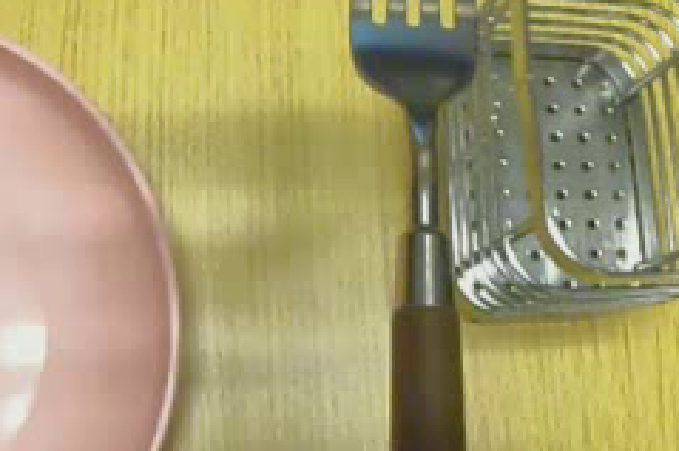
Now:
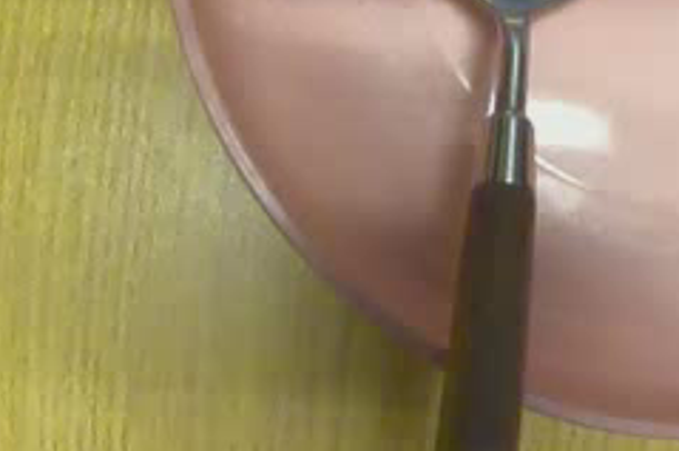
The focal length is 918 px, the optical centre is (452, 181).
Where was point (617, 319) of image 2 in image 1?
out of view
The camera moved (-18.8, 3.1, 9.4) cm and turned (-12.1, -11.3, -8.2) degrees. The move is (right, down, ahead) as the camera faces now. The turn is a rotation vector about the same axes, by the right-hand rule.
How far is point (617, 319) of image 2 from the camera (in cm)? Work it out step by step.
Same point in image 1: out of view, so can't triangulate
Depth by eye ≈ 17.2 cm
